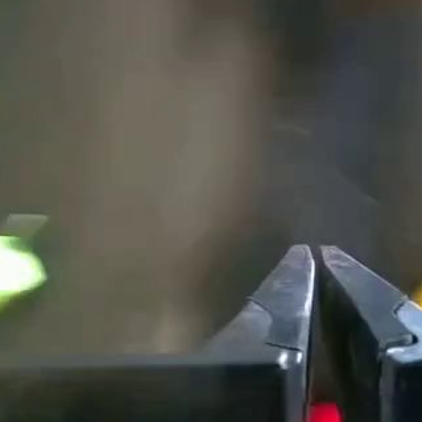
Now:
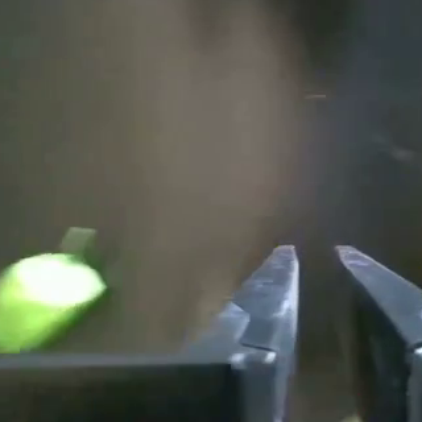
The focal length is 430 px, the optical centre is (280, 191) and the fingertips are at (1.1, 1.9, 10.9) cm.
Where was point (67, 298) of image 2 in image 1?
[0, 285]
